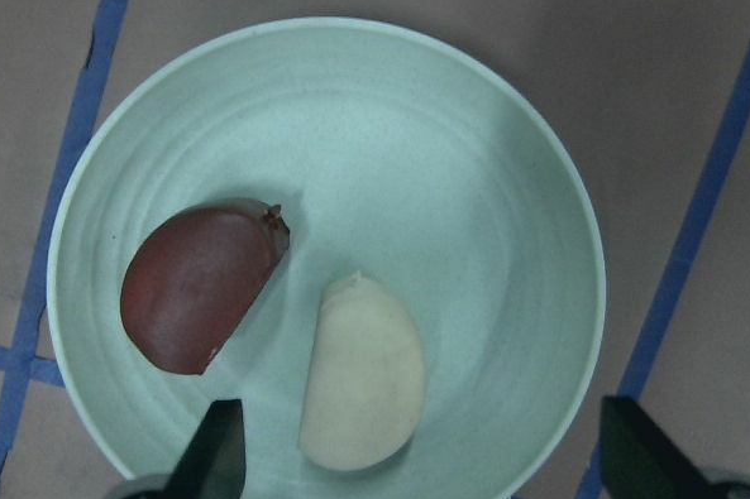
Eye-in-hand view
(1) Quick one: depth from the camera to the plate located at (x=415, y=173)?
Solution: 22.6 cm.
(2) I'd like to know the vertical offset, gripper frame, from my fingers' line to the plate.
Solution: Up by 6.1 cm.
